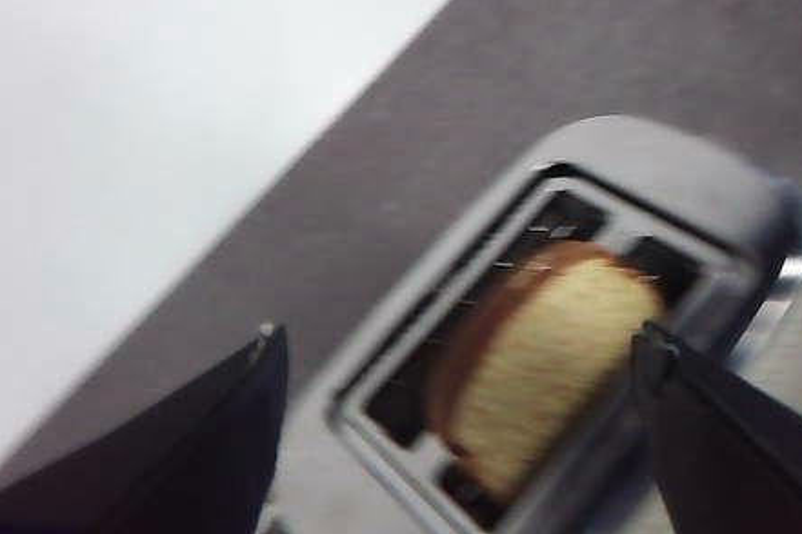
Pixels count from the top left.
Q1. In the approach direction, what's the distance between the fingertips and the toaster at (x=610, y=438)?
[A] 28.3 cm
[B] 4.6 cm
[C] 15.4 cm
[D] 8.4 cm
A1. [C] 15.4 cm

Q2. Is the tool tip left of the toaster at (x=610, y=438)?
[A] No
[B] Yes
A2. [B] Yes

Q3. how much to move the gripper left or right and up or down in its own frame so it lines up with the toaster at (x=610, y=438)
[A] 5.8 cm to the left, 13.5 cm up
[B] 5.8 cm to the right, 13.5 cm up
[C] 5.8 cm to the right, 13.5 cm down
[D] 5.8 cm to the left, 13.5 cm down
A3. [C] 5.8 cm to the right, 13.5 cm down

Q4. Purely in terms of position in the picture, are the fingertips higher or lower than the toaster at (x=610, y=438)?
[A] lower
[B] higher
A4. [B] higher

